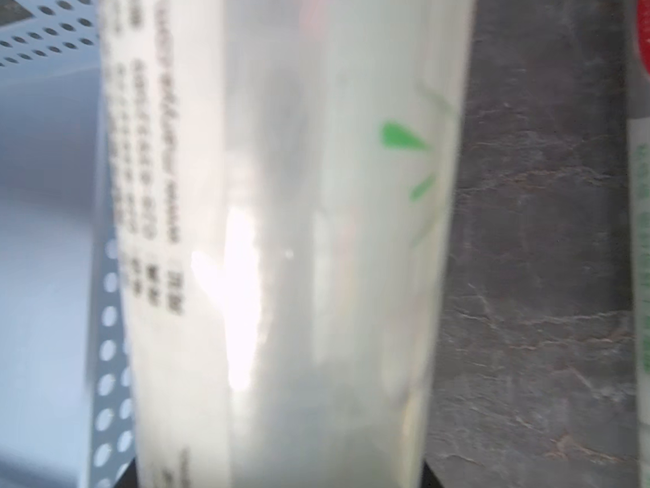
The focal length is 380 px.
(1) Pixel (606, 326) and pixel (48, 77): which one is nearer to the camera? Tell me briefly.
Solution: Pixel (606, 326) sits closer.
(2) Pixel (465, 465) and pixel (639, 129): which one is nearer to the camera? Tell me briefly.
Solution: Pixel (639, 129) sits closer.
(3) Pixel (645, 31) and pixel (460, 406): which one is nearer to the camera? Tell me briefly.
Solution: Pixel (645, 31) sits closer.
